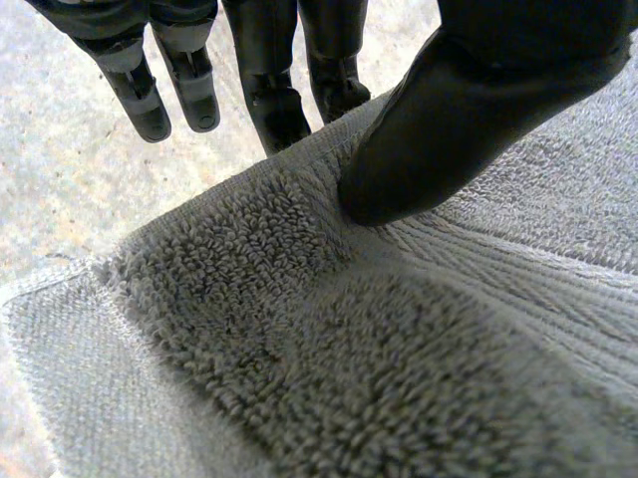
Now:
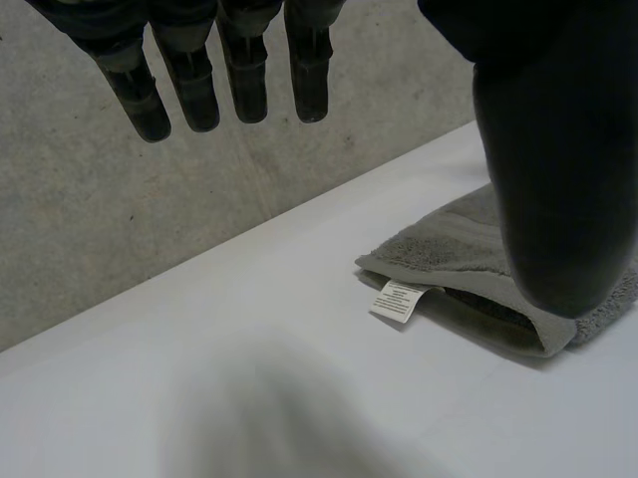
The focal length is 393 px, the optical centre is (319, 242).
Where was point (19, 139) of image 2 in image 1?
[20, 196]
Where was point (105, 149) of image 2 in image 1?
[123, 182]
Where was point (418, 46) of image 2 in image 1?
out of view
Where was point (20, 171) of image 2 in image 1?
[31, 234]
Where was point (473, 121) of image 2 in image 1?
hidden
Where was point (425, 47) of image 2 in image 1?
out of view
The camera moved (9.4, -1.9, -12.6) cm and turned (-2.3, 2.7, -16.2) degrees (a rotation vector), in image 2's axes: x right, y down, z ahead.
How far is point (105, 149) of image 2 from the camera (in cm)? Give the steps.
Same point in image 1: (123, 182)
Lens distortion: small
Without the rotation = (123, 182) rotated by (2.3, -2.7, 16.2) degrees = (125, 107)
Disparity in y = 107 - 149 = -42 px
Pixels from centre = 107 - 242 = -135 px
Depth = (focal length * move down - pixels from centre * move ahead) / disparity = (393 * (-1.9) - (-135) * (-12.6)) / (-42) = (-746.7 - 1701) / (-42) = -2447.7 / (-42) = 58.3 cm
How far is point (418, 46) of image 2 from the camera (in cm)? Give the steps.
Same point in image 1: out of view, so can't triangulate
Estimated depth ~ 82.7 cm
